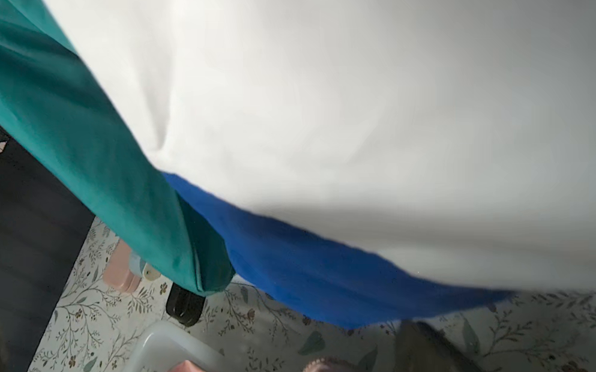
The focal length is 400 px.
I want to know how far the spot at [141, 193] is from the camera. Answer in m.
~0.253 m
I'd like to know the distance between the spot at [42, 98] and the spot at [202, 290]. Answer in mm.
~171 mm
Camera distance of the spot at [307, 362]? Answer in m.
~0.484 m
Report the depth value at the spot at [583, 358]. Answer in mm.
~392 mm
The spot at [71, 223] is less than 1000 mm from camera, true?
yep
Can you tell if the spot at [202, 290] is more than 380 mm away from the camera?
nope
